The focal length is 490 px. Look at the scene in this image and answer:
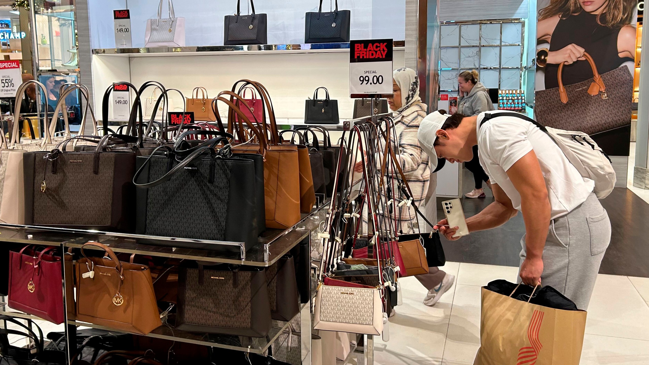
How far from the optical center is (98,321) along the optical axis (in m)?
1.70

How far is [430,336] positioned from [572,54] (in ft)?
18.0

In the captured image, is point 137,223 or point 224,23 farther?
point 224,23

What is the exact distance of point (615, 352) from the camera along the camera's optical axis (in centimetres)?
291

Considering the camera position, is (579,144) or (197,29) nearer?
(579,144)

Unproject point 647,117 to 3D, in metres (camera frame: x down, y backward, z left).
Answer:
(-1.08, -8.24, -5.40)

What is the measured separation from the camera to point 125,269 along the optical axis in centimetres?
162

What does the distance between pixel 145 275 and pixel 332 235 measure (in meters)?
0.68

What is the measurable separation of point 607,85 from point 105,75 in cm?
652

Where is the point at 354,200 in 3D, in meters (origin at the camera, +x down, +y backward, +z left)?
(0.09, -2.57, -0.16)

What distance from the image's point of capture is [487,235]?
549cm

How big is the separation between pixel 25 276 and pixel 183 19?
3.31 m

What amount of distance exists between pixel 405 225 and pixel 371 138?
1.61 metres

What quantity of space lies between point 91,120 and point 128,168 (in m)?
3.80

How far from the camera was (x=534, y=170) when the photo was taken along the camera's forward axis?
1861 millimetres

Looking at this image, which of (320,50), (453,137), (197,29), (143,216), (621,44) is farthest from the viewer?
(621,44)

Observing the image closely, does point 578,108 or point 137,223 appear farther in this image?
point 578,108

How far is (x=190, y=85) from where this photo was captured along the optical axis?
16.8 feet

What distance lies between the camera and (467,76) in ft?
23.6

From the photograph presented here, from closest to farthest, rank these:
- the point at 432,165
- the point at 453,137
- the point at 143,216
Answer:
the point at 143,216 → the point at 453,137 → the point at 432,165

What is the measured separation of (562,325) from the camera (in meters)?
1.72

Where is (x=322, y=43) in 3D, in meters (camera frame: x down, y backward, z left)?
(-1.17, -4.17, 0.02)

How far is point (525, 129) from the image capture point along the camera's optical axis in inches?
76.5
